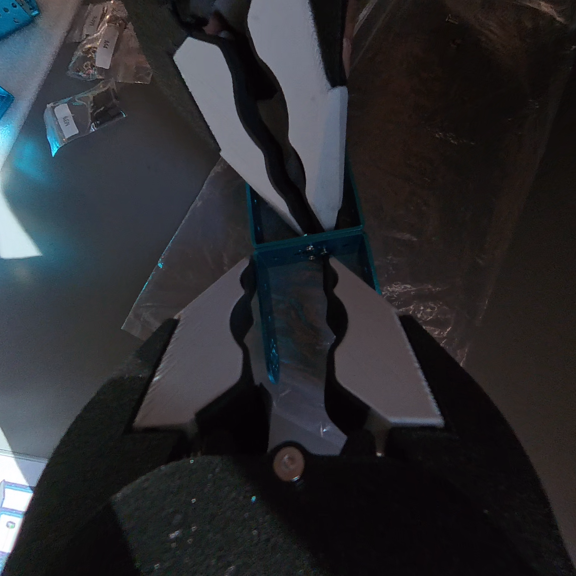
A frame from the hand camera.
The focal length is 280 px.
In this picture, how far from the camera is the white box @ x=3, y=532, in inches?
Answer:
Roughly 5.8 inches
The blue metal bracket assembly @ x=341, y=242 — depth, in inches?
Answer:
Roughly 5.4 inches
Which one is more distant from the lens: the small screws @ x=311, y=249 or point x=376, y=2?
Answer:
Point x=376, y=2
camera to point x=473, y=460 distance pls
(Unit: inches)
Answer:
Roughly 2.2 inches
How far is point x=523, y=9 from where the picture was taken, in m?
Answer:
Roughly 0.173 metres
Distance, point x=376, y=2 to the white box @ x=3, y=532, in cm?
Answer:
Roughly 39.0 centimetres
